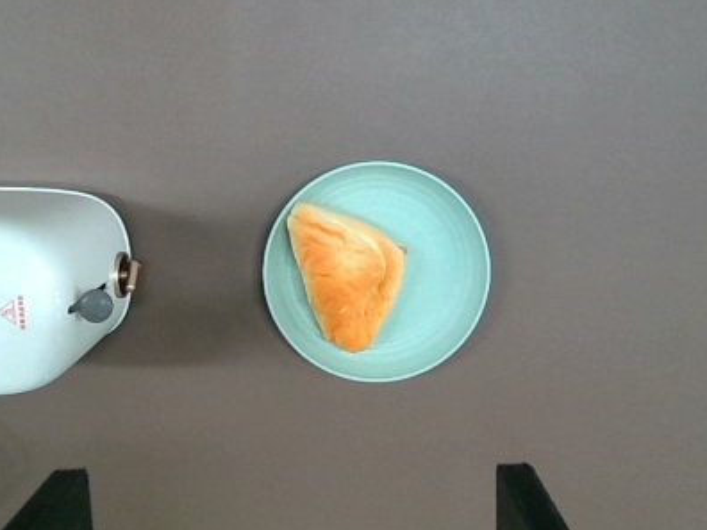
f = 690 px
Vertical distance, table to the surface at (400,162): 0.0 cm
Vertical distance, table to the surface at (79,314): 13.3 cm
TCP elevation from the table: 46.3 cm
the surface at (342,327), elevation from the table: 3.3 cm
